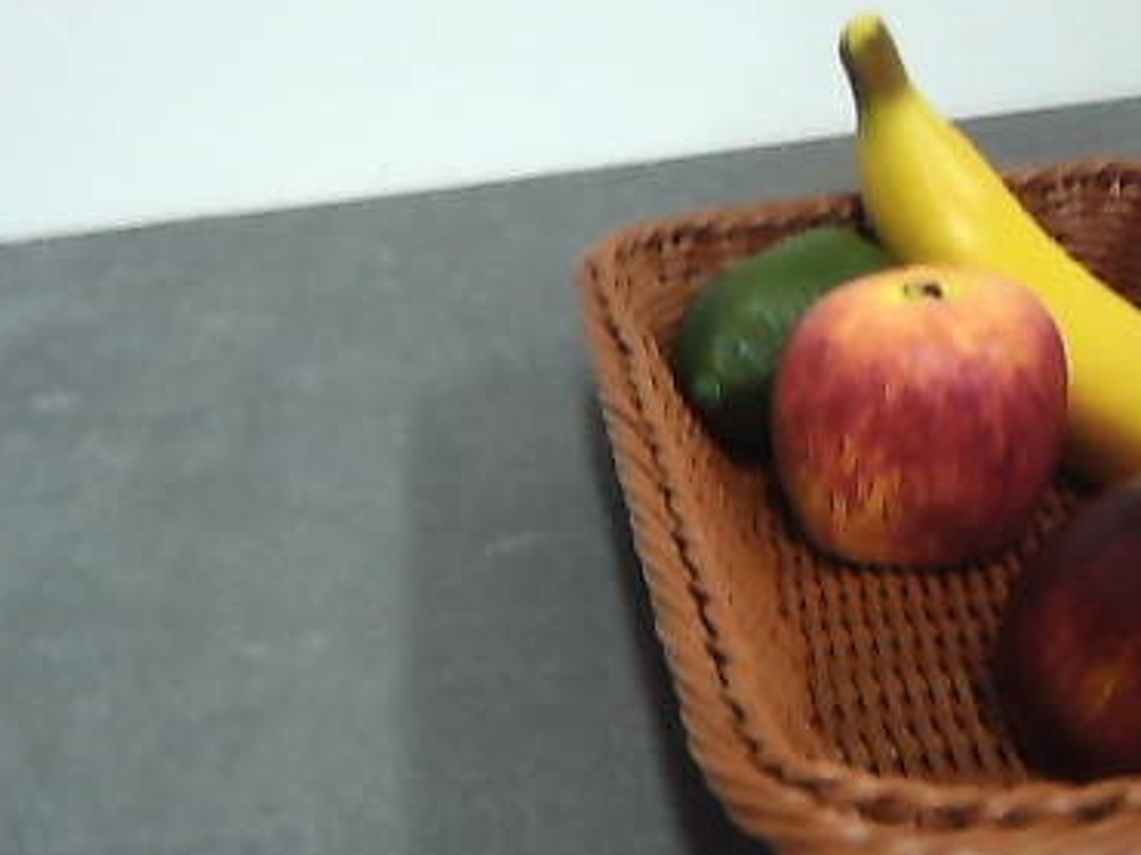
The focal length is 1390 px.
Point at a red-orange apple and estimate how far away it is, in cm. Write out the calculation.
Location: (924, 376)
Endpoints: (919, 266), (919, 564)
Size in pixels = 564 - 266 = 298 px
Actual size ~ 7.1 cm
Distance = focal length * actual size / size in pixels = 1390 * 7.1 / 298 = 33.1 cm
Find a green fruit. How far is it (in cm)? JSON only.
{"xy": [739, 321], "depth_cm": 38.2}
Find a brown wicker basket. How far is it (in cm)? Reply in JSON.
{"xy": [825, 681], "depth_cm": 31.8}
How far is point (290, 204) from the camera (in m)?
0.701
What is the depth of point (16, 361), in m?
0.566
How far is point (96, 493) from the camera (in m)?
0.460
